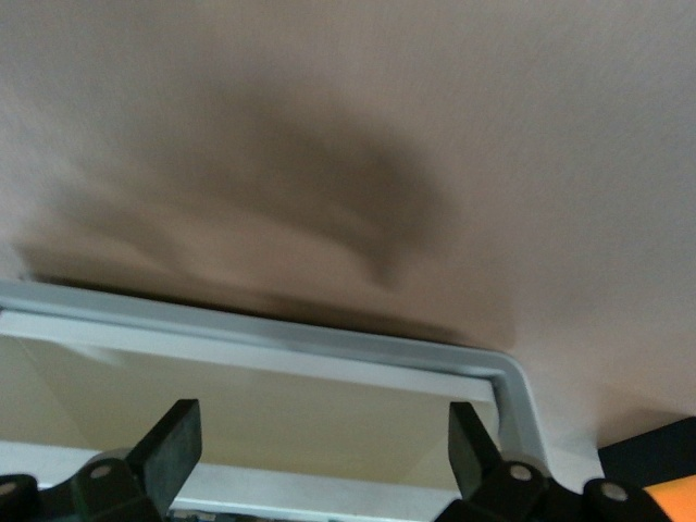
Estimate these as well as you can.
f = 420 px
Query: Depth reading at point column 39, row 96? Measure in centimeters. A rough figure will do. Digits only.
Result: 14
Query: What distance separates point column 21, row 38 from the camera? Measure in centimeters. A rough figure will do. Digits only.
Result: 13
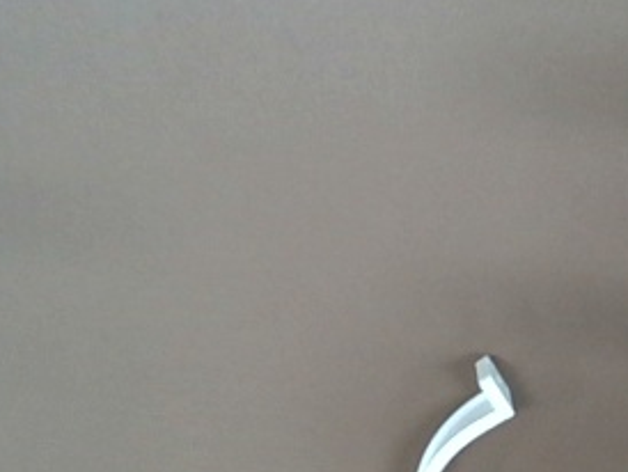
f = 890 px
Query: Depth reading at point column 443, row 99? Measure in centimeters. A rough figure will do. Digits only.
Result: 41
Query: What distance separates point column 221, row 60 from the camera? Measure in centimeters. A rough figure will do. Digits only.
Result: 43
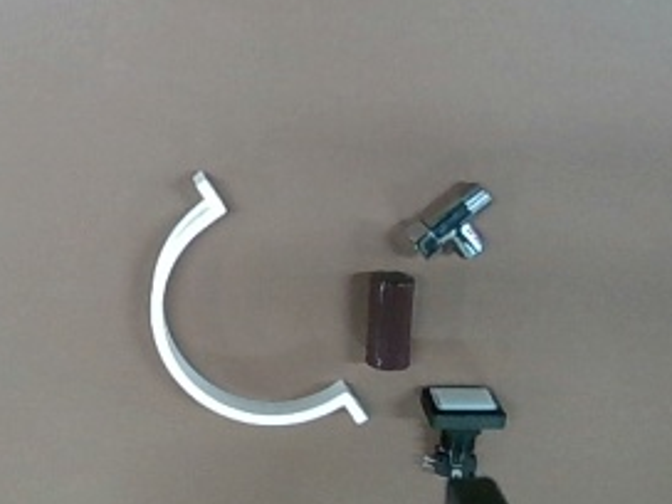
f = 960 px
Query: Depth reading at point column 616, row 268? Measure in centimeters. A rough figure will do. Digits only.
Result: 69
Query: What distance separates point column 248, row 260 from the camera? Measure in centimeters. A rough figure will do. Digits only.
Result: 64
